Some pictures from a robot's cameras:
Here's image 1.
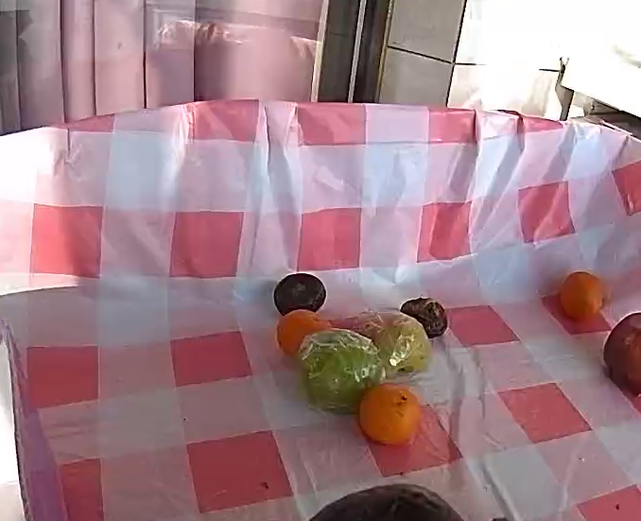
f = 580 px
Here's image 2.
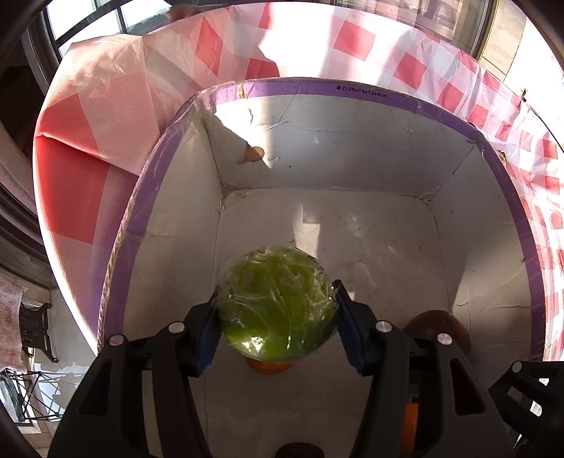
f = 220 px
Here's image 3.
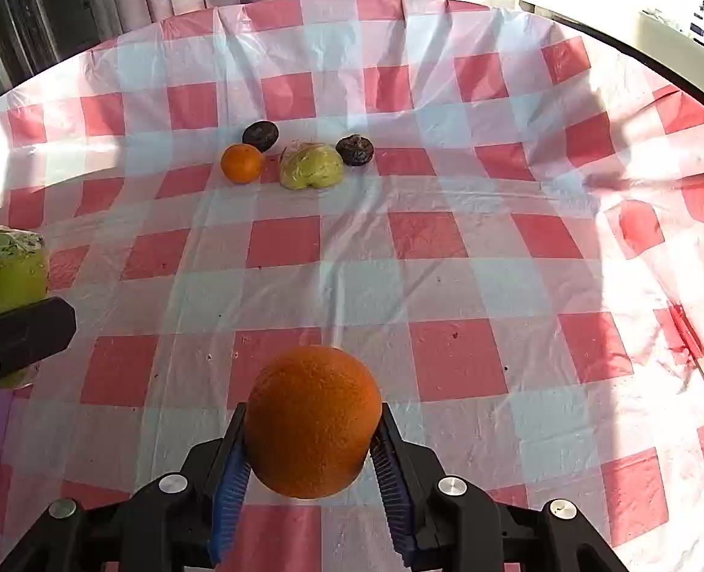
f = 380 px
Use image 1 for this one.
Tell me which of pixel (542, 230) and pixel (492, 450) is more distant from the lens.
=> pixel (542, 230)
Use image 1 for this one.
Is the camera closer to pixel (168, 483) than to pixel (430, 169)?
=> yep
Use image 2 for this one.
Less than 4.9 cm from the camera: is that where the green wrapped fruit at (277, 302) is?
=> nope
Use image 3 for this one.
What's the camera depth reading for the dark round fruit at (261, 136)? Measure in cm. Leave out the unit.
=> 36.8
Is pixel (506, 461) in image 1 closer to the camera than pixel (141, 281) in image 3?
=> nope
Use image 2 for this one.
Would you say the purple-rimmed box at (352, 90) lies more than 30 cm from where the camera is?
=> nope
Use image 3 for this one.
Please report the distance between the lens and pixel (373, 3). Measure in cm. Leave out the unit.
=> 31.3
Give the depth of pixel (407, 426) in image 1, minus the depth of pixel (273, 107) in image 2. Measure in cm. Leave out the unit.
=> 20.6
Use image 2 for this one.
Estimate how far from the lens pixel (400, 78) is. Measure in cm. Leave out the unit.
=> 25.6
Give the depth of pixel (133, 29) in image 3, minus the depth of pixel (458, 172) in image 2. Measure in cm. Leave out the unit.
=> 30.7
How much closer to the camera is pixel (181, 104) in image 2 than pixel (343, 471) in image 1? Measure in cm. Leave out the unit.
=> 20.8
